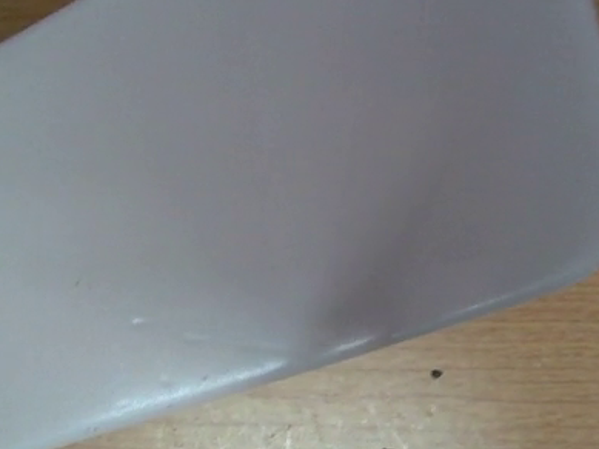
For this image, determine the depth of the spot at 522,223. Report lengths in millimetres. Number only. 86
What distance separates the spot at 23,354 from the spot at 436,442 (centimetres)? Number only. 8.8
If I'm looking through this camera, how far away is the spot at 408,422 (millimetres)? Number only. 133
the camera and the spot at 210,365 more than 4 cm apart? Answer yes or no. Yes.
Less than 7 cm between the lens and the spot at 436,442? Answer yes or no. No.
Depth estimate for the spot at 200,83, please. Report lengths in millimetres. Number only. 90
